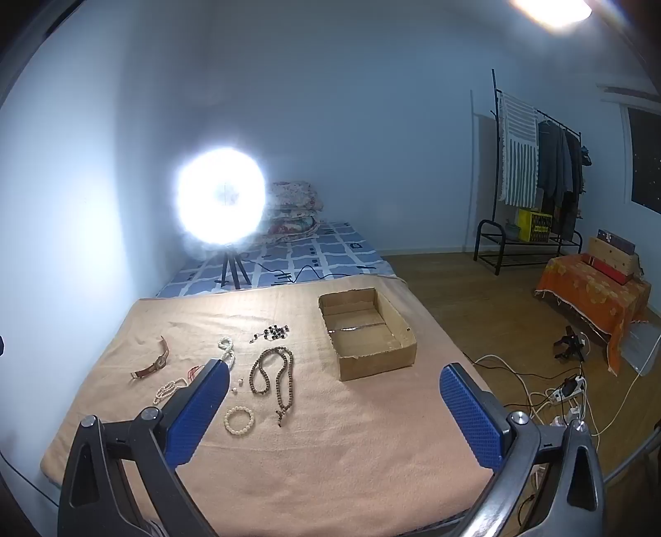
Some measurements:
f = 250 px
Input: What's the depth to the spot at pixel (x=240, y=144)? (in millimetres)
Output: Close to 1537 mm.
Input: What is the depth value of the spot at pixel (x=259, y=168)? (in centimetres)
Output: About 164.3 cm from the camera.
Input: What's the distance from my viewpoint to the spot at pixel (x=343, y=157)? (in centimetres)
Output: The spot at pixel (x=343, y=157) sits about 171.0 cm away.
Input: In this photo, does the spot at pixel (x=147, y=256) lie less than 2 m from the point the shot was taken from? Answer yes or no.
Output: Yes
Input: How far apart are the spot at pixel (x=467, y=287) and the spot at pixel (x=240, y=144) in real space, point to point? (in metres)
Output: About 1.877 m.
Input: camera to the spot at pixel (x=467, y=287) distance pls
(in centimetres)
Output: The depth is 153.7 cm.
